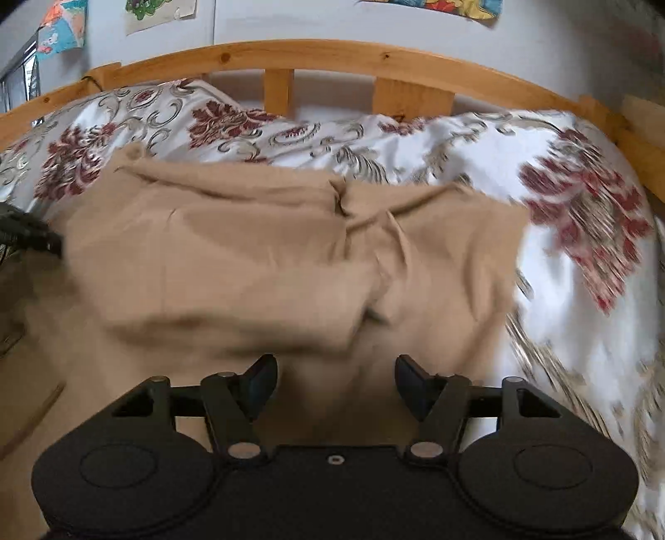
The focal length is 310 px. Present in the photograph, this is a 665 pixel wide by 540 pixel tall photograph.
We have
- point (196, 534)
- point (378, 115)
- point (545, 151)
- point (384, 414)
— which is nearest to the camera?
point (196, 534)

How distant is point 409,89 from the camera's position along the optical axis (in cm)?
39.5

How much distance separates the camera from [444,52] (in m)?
0.384

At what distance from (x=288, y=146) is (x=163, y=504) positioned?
1.383 feet

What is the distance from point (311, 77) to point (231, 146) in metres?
0.189

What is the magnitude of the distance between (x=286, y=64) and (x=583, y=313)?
1.737ft

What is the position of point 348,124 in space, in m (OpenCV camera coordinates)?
(0.017, -0.243, 0.423)

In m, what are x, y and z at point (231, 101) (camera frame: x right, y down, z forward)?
(-0.199, -0.349, 0.489)

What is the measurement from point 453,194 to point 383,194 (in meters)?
0.056

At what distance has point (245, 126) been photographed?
0.436 meters

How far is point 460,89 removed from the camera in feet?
1.199

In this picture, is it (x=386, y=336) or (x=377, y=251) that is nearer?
(x=386, y=336)

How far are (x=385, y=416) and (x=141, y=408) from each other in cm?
11.9

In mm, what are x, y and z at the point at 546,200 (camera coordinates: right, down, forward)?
(178, -73, 212)

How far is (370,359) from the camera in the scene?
172mm

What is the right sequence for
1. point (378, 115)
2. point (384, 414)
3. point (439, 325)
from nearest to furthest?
point (384, 414) → point (439, 325) → point (378, 115)

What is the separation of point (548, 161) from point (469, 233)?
0.457 feet

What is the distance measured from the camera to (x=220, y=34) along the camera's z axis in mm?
451

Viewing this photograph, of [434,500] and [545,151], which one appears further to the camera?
[545,151]

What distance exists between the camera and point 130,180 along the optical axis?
26.8 centimetres

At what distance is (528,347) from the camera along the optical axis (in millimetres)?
168

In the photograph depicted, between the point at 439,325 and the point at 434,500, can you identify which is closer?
the point at 434,500

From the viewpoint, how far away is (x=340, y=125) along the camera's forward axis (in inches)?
16.60
